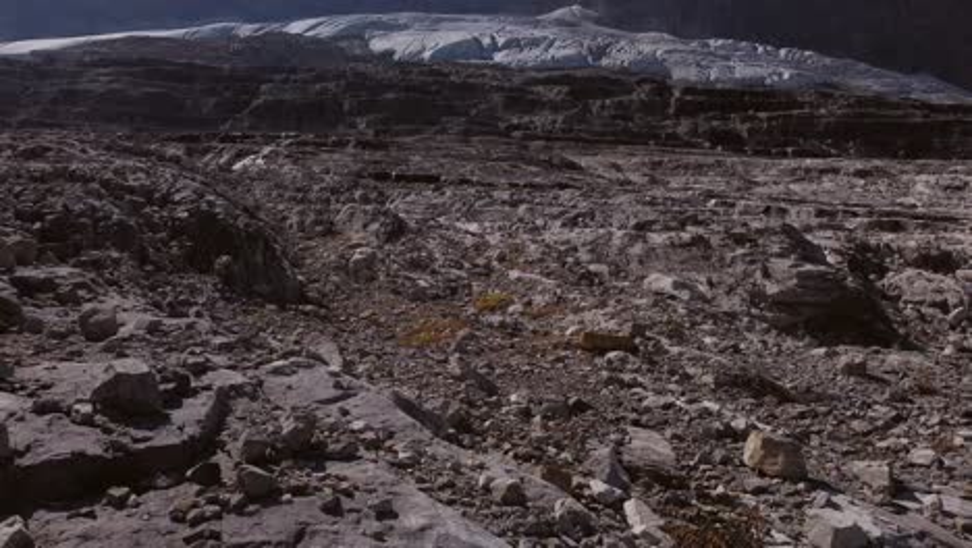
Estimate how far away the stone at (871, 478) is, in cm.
541.0
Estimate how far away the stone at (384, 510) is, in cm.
366.6
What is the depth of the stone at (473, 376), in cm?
641.0
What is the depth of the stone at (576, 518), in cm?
402.0
